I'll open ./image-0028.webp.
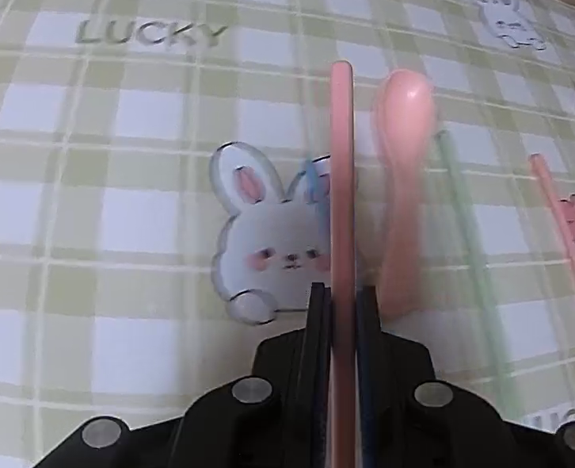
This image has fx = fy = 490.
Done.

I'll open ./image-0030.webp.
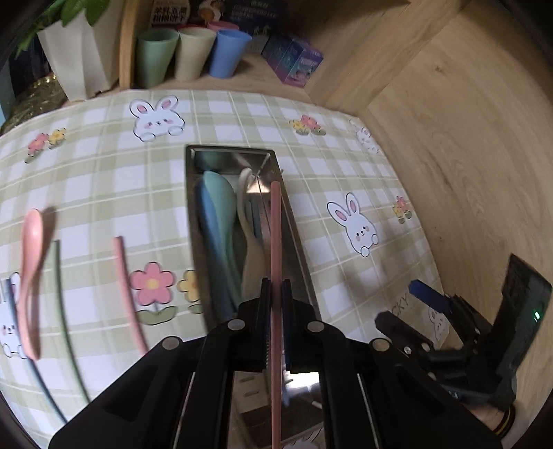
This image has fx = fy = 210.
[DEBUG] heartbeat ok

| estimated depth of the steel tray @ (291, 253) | 19 cm. |
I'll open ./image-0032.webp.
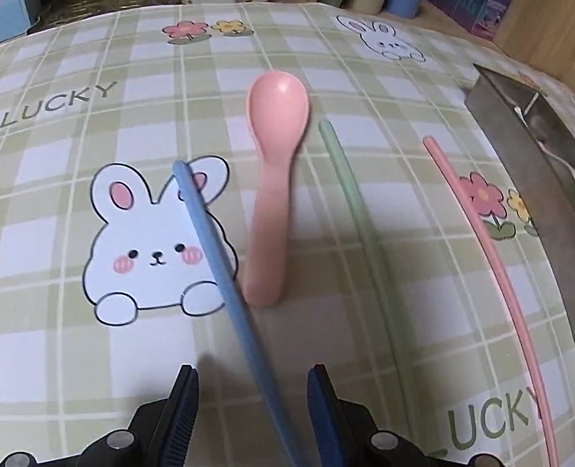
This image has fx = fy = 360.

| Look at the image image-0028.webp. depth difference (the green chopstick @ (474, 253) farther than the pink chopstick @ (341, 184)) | 11 cm. |
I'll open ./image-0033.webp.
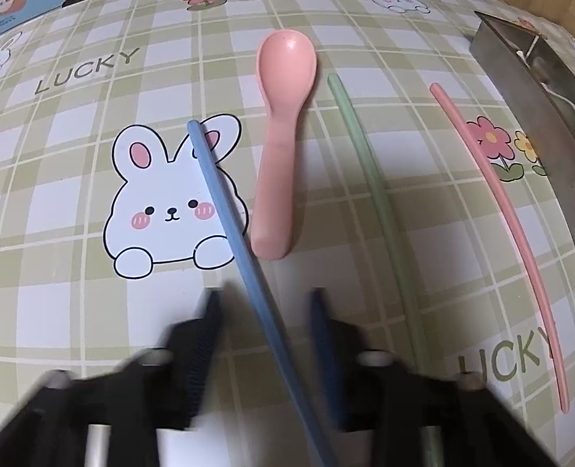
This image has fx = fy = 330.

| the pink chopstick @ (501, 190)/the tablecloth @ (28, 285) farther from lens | The pink chopstick. |
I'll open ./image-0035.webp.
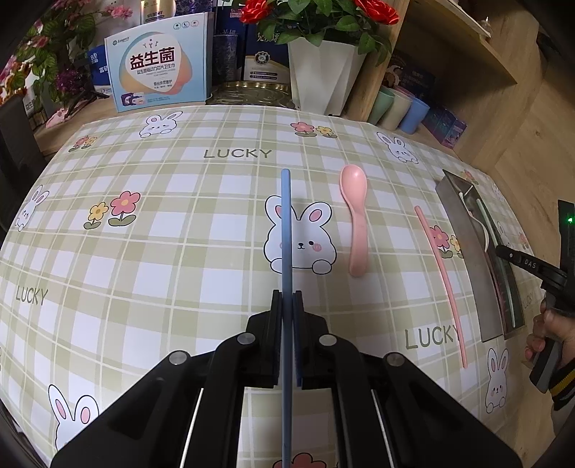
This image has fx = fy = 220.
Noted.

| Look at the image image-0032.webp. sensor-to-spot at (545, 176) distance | 20 cm. |
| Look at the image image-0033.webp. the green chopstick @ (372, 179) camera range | 16 cm. |
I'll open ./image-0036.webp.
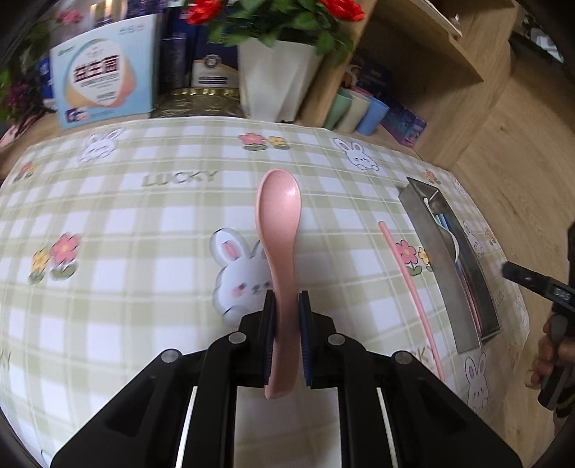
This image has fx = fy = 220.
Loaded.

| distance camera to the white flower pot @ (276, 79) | 32 cm. |
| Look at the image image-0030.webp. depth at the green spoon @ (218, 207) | 19 cm. |
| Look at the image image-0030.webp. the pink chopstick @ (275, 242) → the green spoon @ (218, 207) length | 8 cm. |
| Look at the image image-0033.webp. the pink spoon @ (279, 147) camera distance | 14 cm. |
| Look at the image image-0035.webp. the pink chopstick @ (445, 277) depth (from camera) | 22 cm. |
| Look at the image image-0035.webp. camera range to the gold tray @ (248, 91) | 49 cm. |
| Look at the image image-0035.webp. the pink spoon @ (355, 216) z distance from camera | 24 cm. |
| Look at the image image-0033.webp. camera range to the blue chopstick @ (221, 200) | 15 cm. |
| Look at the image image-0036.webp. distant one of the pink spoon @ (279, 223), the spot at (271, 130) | The spot at (271, 130). |
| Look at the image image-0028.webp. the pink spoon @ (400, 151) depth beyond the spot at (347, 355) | 14 cm. |
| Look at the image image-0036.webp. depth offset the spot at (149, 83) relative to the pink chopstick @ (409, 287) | 7 cm. |
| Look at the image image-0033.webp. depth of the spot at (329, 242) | 15 cm. |
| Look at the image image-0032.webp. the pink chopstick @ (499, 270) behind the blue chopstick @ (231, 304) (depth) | 3 cm. |
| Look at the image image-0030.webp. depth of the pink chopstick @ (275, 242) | 14 cm. |
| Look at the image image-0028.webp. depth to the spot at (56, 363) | 18 cm. |
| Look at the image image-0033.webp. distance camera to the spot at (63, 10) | 25 cm. |
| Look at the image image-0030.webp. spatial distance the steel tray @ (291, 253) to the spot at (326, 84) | 43 cm. |
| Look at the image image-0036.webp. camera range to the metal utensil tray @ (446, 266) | 24 cm. |
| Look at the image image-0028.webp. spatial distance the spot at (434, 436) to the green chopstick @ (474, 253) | 19 cm. |
